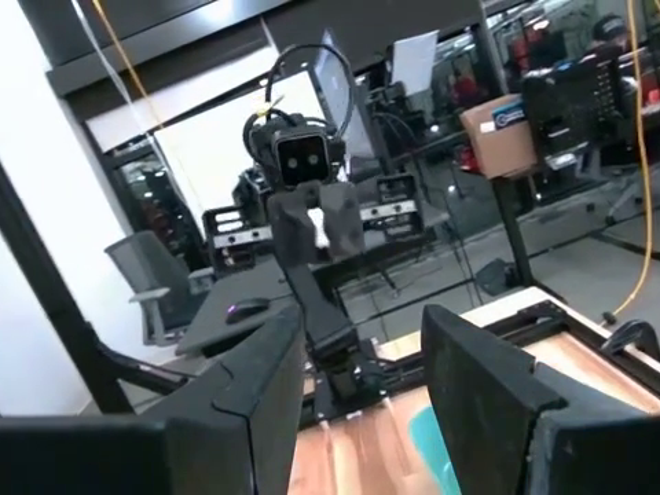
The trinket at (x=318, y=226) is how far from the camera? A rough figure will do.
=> 0.3 m
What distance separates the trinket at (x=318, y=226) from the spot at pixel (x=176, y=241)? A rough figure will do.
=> 3.5 m
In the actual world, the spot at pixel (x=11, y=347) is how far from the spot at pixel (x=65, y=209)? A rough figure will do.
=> 1.0 m
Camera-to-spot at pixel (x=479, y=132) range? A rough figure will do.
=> 2.3 m
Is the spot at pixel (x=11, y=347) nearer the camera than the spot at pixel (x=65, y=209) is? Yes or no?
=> yes
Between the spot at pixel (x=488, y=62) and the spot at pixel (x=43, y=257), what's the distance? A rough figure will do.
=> 3.5 m
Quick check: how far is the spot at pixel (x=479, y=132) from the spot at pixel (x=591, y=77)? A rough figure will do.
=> 0.5 m
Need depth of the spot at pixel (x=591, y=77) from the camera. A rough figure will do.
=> 2.1 m
